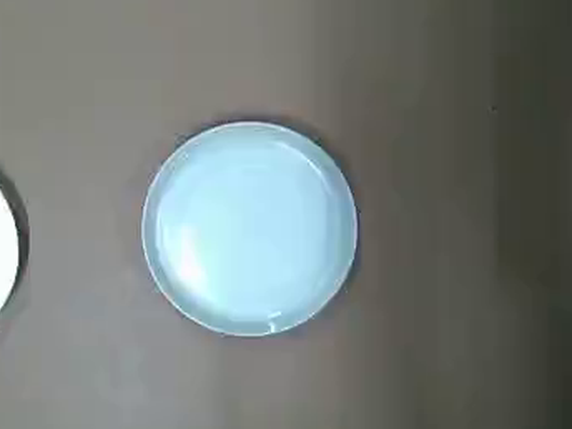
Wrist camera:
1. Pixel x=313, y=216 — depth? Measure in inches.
approximately 22.4 in
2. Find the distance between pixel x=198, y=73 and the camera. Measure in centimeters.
approximately 55.9 cm
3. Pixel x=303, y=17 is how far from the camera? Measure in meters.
approximately 0.560 m
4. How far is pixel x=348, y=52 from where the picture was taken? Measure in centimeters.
approximately 56.5 cm
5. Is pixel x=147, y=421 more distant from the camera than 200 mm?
yes
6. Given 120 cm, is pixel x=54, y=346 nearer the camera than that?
yes
